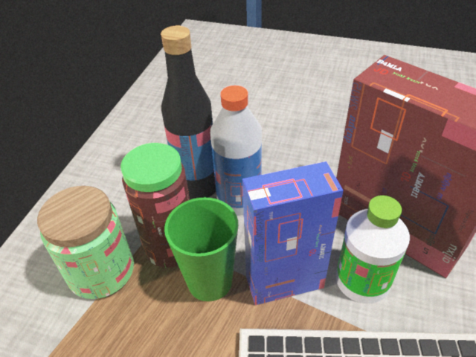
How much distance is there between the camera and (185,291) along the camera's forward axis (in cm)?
51.6

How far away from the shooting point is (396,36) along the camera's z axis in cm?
267.7

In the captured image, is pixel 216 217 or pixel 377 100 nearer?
pixel 377 100

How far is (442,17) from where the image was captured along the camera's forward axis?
2823 millimetres

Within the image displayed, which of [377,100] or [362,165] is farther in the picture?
[362,165]

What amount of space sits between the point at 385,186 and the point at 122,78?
86.46 inches

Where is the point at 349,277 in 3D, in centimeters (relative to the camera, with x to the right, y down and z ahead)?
(11.9, 10.6, 48.2)

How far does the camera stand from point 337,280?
51.5 cm

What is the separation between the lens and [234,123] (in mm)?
497

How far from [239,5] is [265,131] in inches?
101.27

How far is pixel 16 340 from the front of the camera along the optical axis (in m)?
0.48

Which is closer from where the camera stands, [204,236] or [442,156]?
[442,156]

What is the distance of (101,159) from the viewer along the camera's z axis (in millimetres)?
677

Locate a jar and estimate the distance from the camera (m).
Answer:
(154,195), 0.444 m

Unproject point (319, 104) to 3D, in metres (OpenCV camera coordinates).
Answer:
(0.137, -0.124, 0.754)

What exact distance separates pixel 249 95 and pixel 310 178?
403 mm

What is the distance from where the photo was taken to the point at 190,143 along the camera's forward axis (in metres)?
0.54

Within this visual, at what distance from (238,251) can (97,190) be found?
0.18 metres

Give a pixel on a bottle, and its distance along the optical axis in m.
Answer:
[187, 113], 0.511 m
